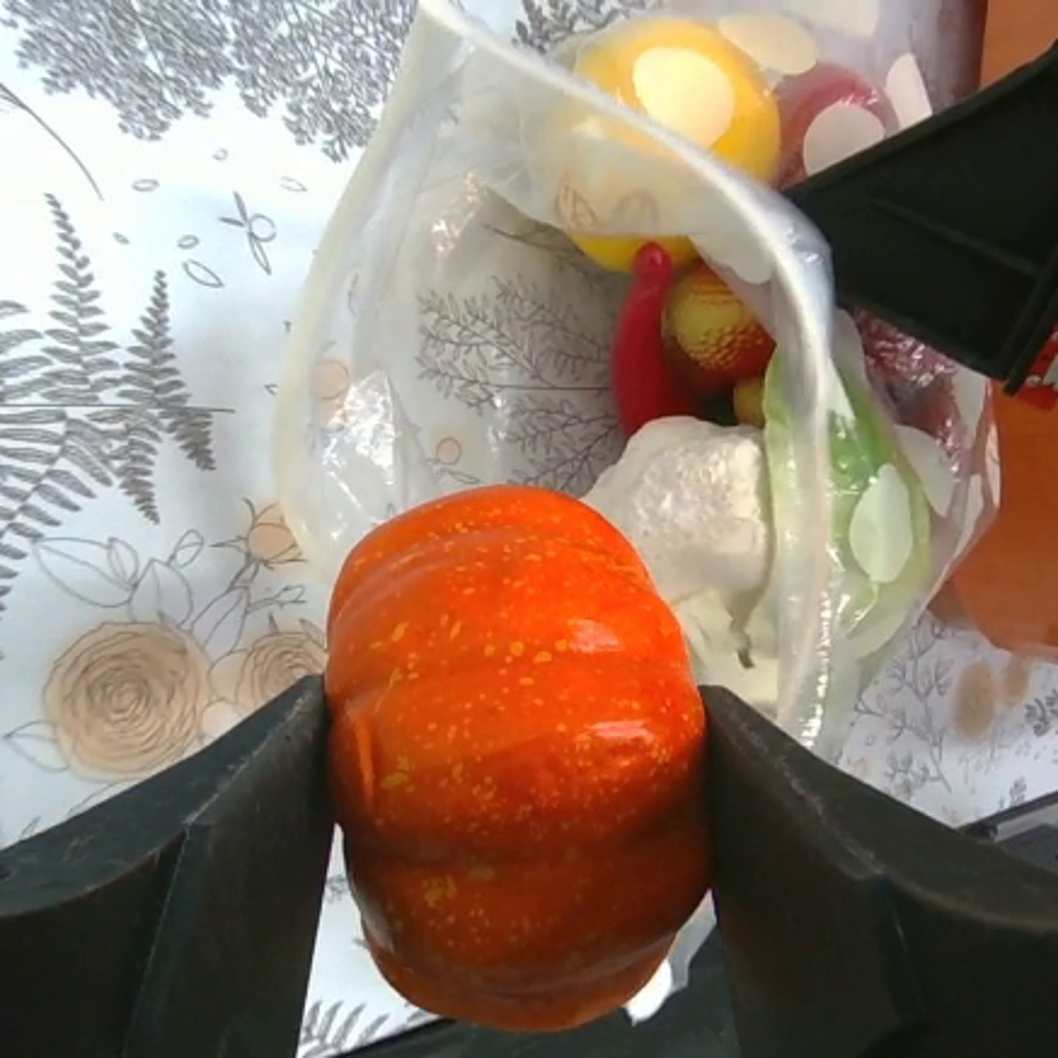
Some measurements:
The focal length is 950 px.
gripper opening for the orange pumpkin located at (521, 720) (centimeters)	4.9
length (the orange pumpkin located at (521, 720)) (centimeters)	7.9
